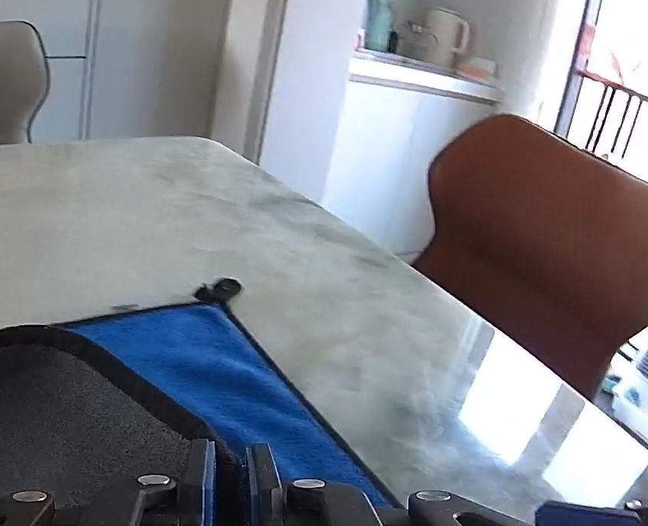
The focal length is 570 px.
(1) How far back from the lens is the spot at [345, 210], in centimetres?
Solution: 194.7 centimetres.
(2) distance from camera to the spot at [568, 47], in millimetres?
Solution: 2051 millimetres.
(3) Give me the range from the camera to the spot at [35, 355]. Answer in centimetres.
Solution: Roughly 24.7 centimetres.
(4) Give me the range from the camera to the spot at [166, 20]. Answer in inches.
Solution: The depth is 55.0 inches.
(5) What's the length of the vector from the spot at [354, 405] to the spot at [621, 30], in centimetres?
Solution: Around 226.0 centimetres, point to point.
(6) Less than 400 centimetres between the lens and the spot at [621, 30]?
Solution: yes
